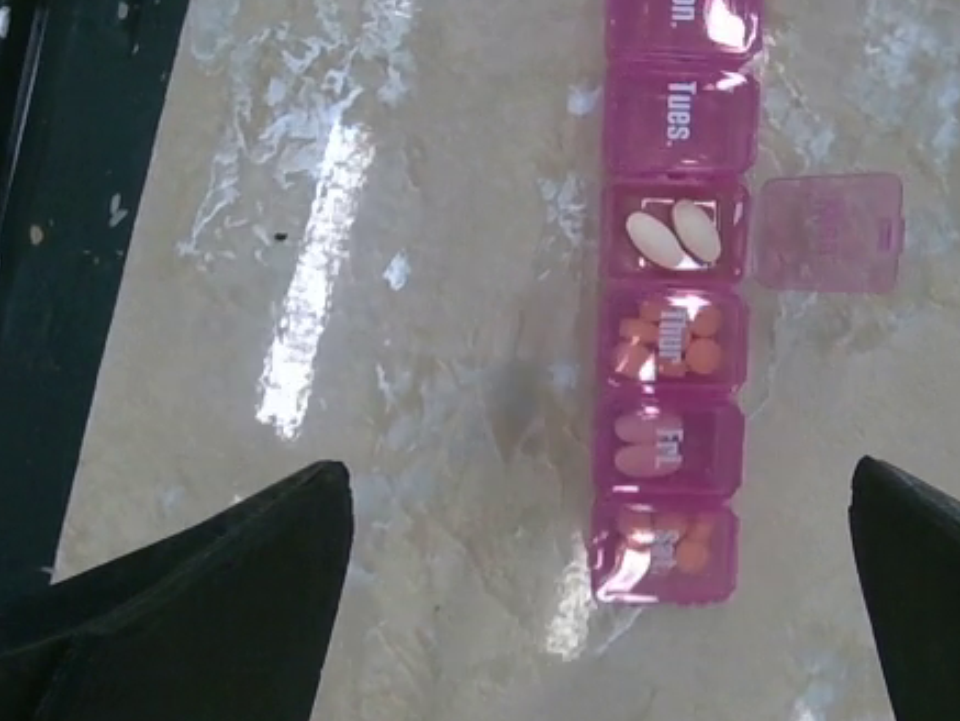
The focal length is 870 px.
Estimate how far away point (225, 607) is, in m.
0.099
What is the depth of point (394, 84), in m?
0.233
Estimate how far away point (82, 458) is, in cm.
23.9
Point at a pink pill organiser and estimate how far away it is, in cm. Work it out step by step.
Pixel: (684, 1)
Endpoints: (603, 216), (902, 227)
Apparent span = √((902 - 603)² + (227 - 216)²) = 299 px
Actual span ≈ 7.7 cm
Depth = focal length · actual span / apparent span = 870 · 7.7 / 299 = 22.4 cm
